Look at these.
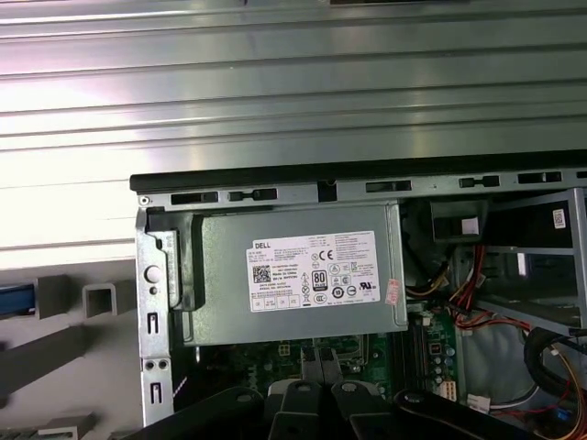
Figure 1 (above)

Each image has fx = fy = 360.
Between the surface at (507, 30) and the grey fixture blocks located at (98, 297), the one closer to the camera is the grey fixture blocks located at (98, 297).
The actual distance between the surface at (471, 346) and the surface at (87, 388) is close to 15.4 inches.
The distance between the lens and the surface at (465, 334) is 14.3 inches.
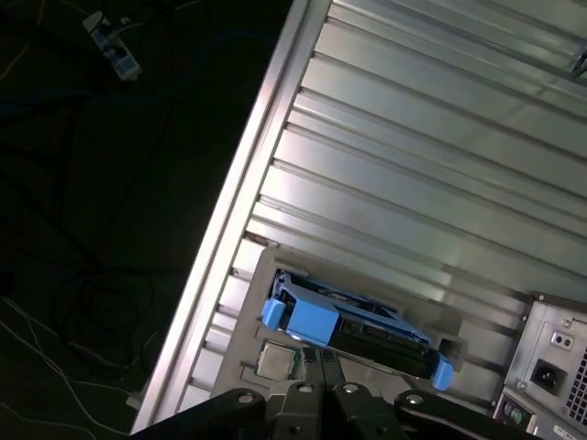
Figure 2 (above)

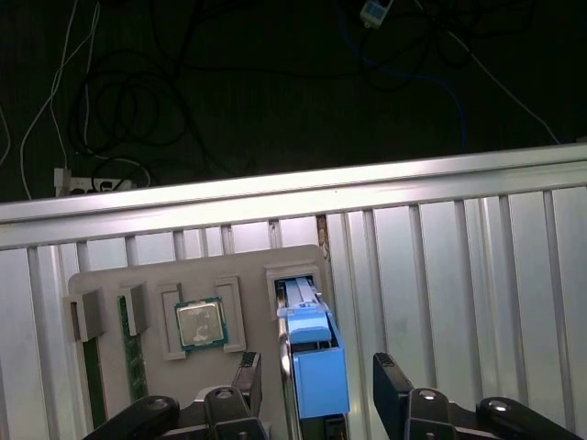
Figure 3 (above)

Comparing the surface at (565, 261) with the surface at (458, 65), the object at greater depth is the surface at (458, 65).
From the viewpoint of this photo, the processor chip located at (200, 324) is 11.0 inches away.
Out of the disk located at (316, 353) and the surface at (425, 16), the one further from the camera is the surface at (425, 16).
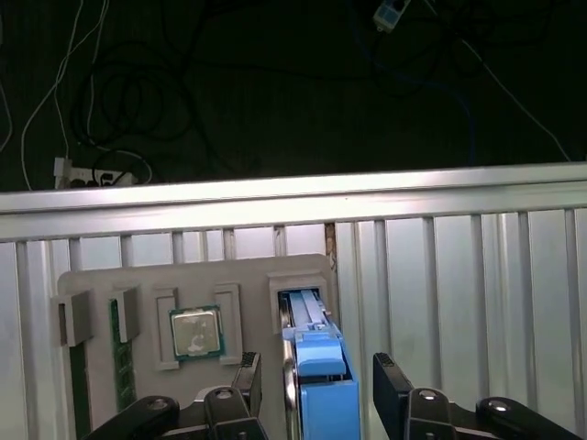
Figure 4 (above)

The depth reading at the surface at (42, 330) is 10.9 inches.
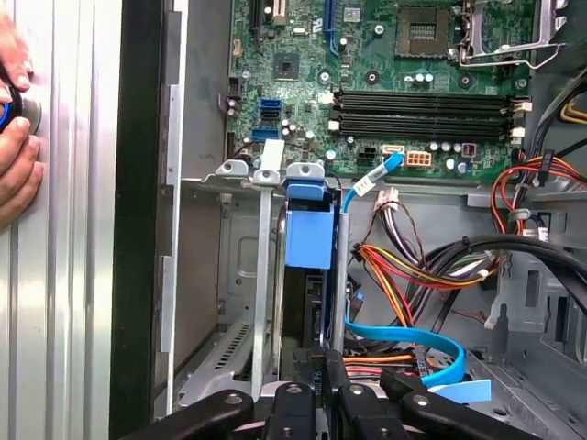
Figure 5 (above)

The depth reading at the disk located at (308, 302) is 6.9 inches.
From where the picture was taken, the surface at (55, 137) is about 13.8 inches away.
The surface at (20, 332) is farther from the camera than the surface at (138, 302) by 7.9 inches.
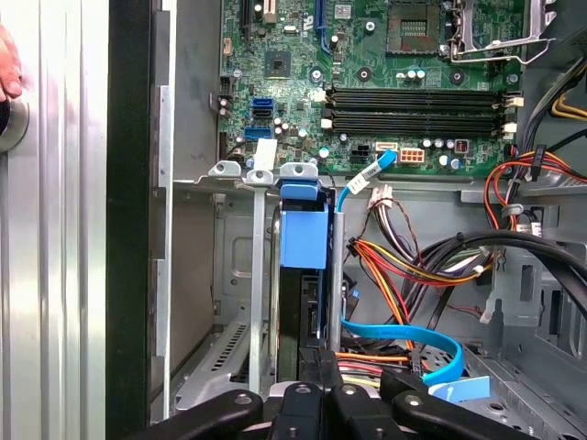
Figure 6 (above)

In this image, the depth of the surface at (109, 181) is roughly 6.2 inches.
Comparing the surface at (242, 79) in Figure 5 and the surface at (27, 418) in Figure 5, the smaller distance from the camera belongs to the surface at (242, 79) in Figure 5.
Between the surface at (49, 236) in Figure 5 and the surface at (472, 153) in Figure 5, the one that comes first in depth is the surface at (472, 153) in Figure 5.
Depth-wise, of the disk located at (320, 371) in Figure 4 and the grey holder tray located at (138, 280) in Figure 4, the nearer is the disk.
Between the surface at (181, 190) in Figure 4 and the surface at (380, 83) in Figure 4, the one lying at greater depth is the surface at (380, 83) in Figure 4.
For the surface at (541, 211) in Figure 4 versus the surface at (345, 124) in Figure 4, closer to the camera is the surface at (541, 211) in Figure 4.
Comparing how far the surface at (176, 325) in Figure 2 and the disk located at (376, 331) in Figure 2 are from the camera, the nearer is the disk located at (376, 331) in Figure 2.
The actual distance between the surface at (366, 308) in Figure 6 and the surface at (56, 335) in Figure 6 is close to 12.0 inches.
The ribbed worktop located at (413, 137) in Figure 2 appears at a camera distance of 14.8 inches.
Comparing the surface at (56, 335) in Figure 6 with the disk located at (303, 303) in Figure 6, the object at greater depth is the surface at (56, 335) in Figure 6.
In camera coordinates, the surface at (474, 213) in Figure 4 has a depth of 11.5 inches.
